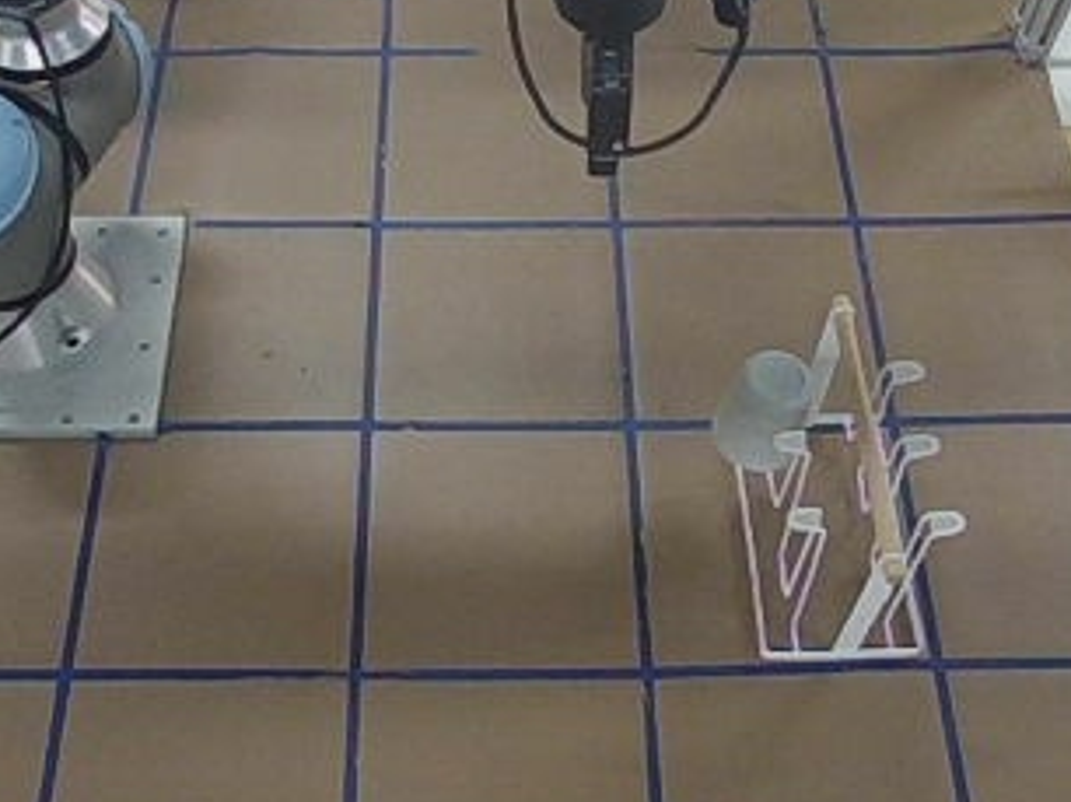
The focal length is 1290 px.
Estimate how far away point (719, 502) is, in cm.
113.9
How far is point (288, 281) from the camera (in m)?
1.261
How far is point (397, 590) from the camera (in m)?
1.100
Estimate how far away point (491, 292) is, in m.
1.254
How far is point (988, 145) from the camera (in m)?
1.344
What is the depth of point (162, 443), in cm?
117.5
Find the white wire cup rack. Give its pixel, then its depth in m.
(834, 544), 1.113 m
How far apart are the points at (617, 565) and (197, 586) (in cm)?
35.9
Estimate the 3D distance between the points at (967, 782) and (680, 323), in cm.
48.3
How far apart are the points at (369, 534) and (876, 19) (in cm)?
83.9
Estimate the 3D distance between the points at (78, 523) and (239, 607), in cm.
17.1
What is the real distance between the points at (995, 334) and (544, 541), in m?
0.484
